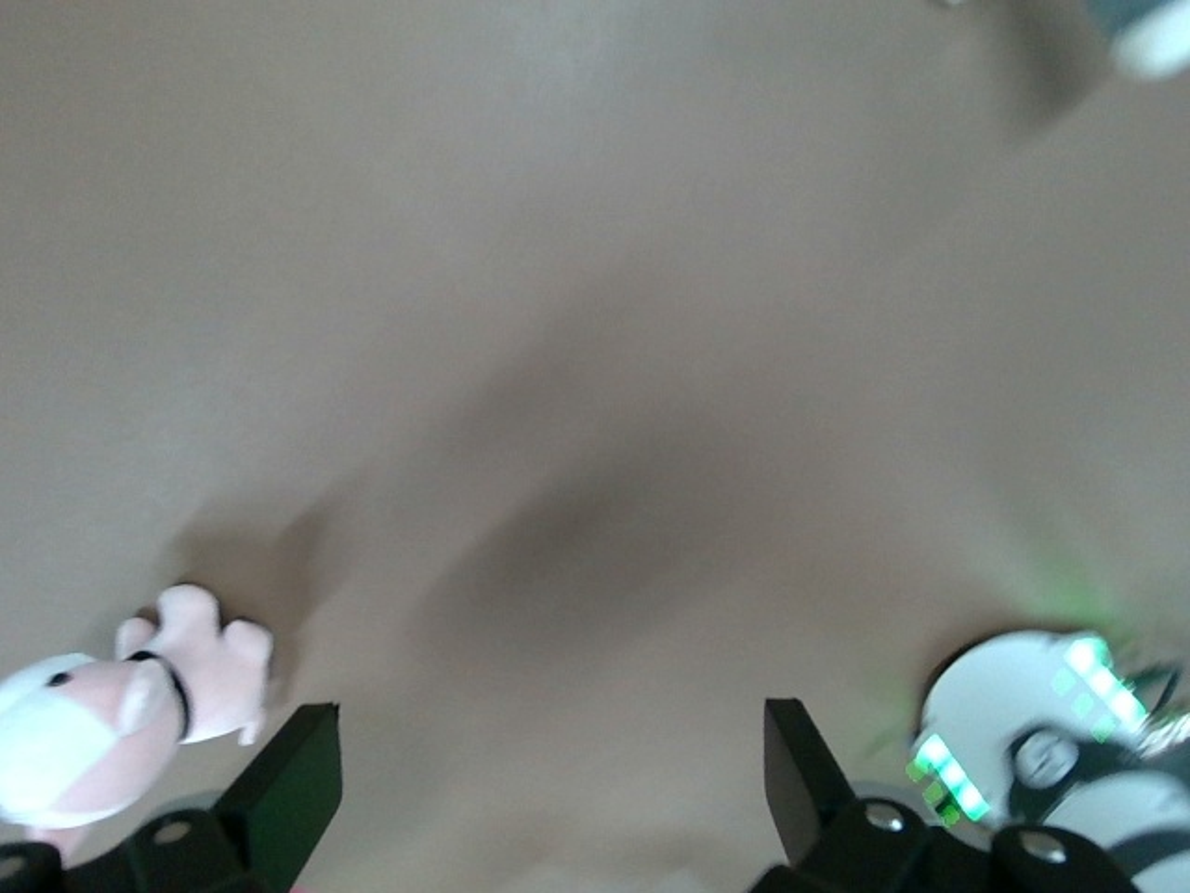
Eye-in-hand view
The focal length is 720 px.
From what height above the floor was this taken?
502 millimetres
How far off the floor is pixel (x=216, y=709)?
73 millimetres
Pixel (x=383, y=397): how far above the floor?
0 millimetres
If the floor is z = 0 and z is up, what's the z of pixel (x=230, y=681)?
54 millimetres
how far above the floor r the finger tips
375 millimetres
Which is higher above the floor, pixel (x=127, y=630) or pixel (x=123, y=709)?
pixel (x=123, y=709)
